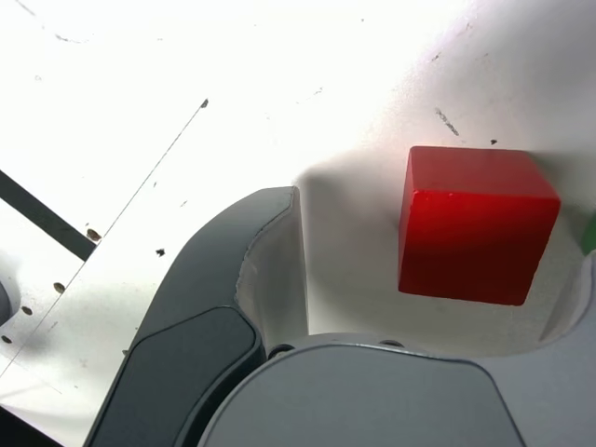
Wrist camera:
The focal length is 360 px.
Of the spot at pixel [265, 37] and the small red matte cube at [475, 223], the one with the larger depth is the spot at pixel [265, 37].
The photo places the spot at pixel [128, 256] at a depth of 20.9 cm.
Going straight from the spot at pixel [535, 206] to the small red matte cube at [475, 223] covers 1.6 cm.
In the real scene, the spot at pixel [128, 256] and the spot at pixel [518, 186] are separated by 19.4 cm, point to point.
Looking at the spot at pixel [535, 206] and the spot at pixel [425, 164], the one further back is the spot at pixel [425, 164].
